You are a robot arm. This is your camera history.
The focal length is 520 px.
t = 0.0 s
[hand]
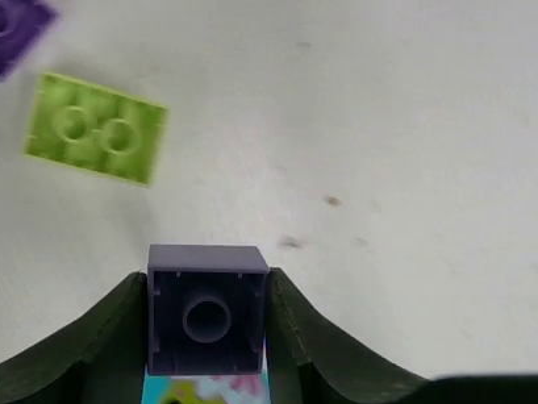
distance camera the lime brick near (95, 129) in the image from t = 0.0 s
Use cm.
about 18.4 cm

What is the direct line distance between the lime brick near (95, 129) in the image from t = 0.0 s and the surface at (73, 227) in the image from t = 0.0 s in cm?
about 4.5 cm

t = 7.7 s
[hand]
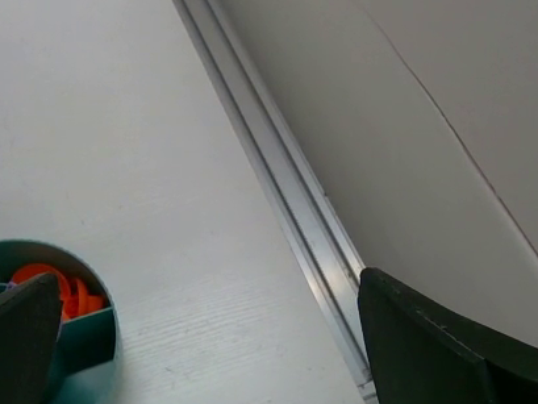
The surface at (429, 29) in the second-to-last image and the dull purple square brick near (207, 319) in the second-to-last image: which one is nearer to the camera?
the dull purple square brick near (207, 319) in the second-to-last image

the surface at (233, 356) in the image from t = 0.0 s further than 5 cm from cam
yes

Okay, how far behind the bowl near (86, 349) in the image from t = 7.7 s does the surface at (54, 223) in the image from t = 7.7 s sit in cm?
about 8.8 cm

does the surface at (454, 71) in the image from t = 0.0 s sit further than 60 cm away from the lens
no

